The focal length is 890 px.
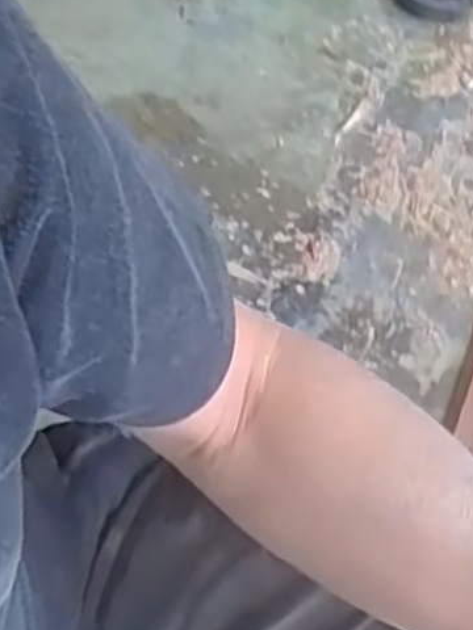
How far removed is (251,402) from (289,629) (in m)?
0.154

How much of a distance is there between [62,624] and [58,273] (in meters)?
0.282

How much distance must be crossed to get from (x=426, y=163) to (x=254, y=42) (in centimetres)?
29.7

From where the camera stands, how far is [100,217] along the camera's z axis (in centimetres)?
27.7

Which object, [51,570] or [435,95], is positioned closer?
[51,570]

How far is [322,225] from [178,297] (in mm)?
748

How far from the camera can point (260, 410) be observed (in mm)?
380

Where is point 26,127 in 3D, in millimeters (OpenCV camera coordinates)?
(-54, -48, 232)

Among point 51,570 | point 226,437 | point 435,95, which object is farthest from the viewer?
point 435,95

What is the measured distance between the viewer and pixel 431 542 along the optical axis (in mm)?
362

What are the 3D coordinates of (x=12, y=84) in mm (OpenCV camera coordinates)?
(-56, -59, 229)

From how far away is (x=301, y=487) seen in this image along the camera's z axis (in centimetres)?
37.5

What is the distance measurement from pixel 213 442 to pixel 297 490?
1.60 inches

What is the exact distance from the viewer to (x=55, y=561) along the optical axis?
480 mm

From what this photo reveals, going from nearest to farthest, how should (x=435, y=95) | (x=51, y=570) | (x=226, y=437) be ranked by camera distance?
(x=226, y=437)
(x=51, y=570)
(x=435, y=95)

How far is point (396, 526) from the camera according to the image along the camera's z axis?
0.365 m

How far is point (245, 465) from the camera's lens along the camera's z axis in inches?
15.09

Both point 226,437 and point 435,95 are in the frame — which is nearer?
point 226,437

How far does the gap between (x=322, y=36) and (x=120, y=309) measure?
39.25 inches

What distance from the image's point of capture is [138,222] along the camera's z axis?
0.299 m

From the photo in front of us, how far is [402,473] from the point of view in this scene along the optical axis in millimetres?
367

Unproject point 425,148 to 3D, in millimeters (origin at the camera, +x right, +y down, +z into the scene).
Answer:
(238, -210, 1104)
